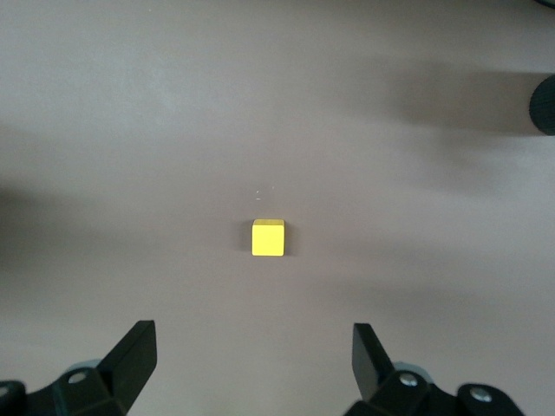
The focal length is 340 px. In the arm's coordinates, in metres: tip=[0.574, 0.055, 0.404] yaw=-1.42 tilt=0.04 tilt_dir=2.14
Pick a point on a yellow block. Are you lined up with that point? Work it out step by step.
Yellow block: pixel (269, 231)
Going straight down, the gripper lands at: (280, 212)
Offset right in the image ≈ -0.015 m
Offset up in the image ≈ -0.021 m
Image right, in the arm's axes = (cos(yaw), sin(yaw)) = (cos(-1.42), sin(-1.42)) = (0.150, -0.989)
Image up, in the arm's axes = (-sin(yaw), cos(yaw)) = (0.989, 0.150)
Move = offset right * image right + offset up * image up = -0.015 * (0.150, -0.989) + (-0.021) * (0.989, 0.150) = (-0.023, 0.012) m
Goal = tip + move = (0.574, 0.055) + (-0.023, 0.012) = (0.551, 0.067) m
Distance to move = sqrt((-0.023)^2 + 0.012^2) = 0.026 m
Lined up (within 0.02 m)? 0.026 >= 0.02, so no
